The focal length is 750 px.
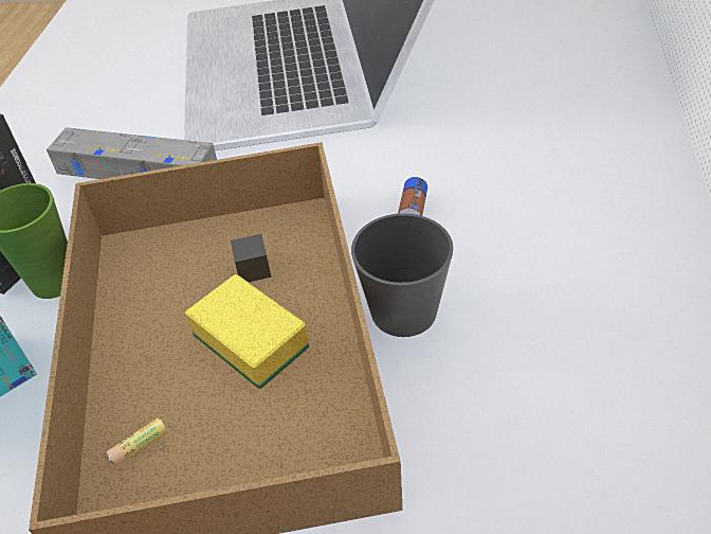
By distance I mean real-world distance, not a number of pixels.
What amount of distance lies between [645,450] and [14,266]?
1.954ft

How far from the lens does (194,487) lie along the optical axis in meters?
0.599

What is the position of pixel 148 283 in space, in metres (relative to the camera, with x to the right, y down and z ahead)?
(-0.212, 0.017, 0.761)

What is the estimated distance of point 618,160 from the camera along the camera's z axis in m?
0.849

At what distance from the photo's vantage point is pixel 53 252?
721 mm

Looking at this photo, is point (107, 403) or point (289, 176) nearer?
point (107, 403)

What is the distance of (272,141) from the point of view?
3.001 ft

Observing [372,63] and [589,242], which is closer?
[589,242]

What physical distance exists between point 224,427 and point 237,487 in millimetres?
123

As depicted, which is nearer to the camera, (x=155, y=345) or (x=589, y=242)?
(x=155, y=345)

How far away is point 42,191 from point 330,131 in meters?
0.350

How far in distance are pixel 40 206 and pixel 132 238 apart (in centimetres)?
10.5

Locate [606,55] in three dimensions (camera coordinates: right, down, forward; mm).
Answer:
(330, -278, 998)

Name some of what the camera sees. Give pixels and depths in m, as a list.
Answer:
- cup (402, 261): 0.714 m
- laptop (294, 67): 1.010 m
- battery (137, 442): 0.616 m

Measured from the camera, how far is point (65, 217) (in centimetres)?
84.6

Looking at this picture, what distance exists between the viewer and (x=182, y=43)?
1.102m

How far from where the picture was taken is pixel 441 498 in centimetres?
58.3

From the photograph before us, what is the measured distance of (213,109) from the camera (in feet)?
3.134
